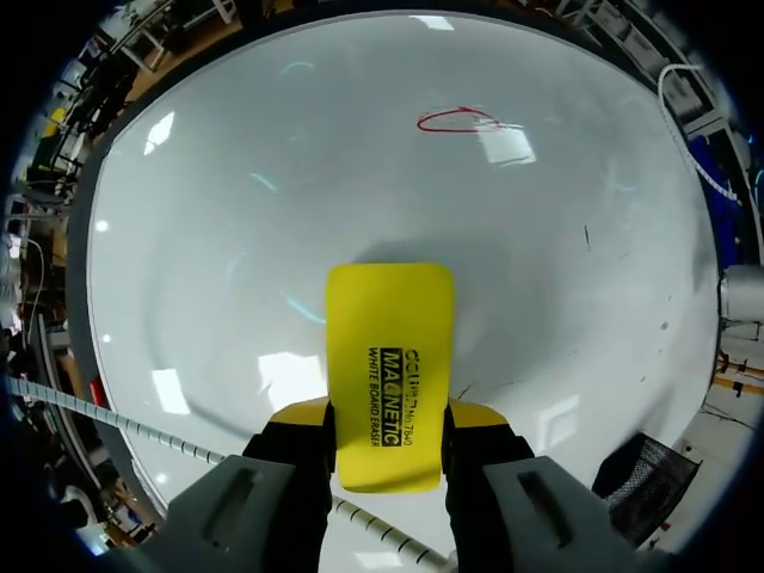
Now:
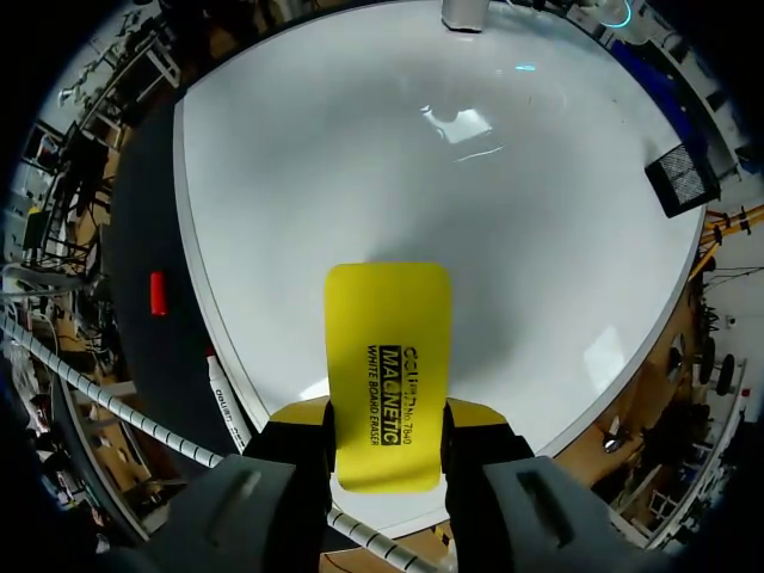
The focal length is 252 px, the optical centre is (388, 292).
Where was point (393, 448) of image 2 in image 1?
moved
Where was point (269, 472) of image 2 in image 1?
on the gripper
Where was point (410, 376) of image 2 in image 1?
moved
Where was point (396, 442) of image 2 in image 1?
moved
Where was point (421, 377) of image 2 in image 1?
moved
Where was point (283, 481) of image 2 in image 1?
on the gripper
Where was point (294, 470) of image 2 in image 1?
on the gripper
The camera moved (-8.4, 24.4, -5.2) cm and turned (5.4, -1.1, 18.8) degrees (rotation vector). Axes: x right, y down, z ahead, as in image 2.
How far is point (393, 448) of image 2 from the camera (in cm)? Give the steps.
Match in image 1: it moved, so can't triangulate
Depth ≈ 8.7 cm
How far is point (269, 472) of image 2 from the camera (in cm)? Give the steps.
Match in image 1: it moves with the camera, so can't triangulate
Depth ≈ 4.8 cm
